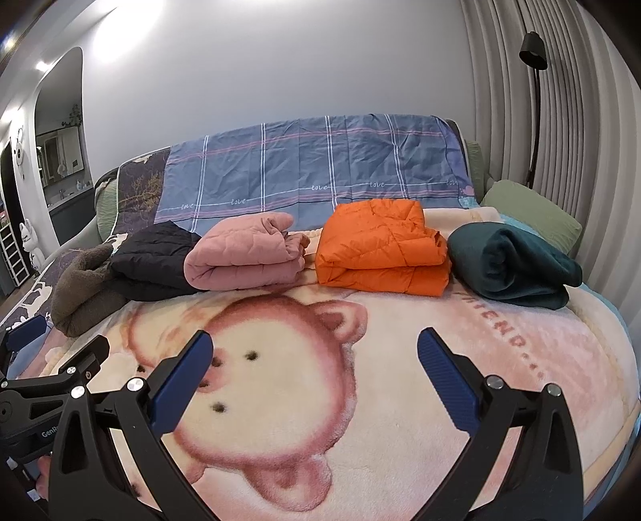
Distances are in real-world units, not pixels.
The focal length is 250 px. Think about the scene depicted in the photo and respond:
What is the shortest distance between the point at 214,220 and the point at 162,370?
3.402ft

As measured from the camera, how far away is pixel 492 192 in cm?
93.8

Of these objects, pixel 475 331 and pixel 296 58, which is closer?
pixel 475 331

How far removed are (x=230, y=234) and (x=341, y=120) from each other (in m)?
0.914

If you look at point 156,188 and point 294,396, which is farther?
point 156,188

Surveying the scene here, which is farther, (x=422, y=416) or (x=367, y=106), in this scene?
(x=367, y=106)

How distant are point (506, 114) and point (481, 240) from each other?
1.143 meters

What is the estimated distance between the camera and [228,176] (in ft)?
3.451

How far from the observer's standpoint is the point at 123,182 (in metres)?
1.099

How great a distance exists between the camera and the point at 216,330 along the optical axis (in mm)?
365

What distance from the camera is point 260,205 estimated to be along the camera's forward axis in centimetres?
102.8

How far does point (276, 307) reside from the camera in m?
0.394

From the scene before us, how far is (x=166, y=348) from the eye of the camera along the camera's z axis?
336 millimetres

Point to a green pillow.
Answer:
[533, 216]

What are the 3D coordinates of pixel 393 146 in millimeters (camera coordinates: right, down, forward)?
(349, -544, 1017)

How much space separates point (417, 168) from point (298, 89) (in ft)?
2.363

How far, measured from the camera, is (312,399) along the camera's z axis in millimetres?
245

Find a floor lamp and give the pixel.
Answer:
[533, 52]

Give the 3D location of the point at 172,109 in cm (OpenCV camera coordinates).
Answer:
(-84.1, -90.1, 105.8)
